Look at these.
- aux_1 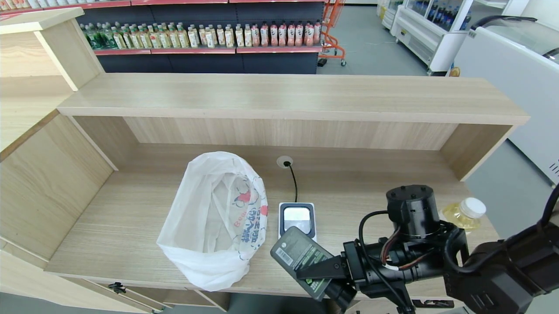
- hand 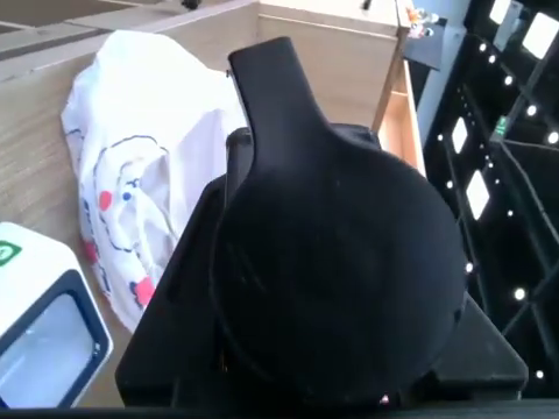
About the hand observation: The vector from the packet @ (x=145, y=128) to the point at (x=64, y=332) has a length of 148 millimeters.
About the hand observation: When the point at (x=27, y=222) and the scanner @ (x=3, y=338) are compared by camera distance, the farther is the point at (x=27, y=222).
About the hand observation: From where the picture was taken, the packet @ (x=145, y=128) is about 271 millimeters away.
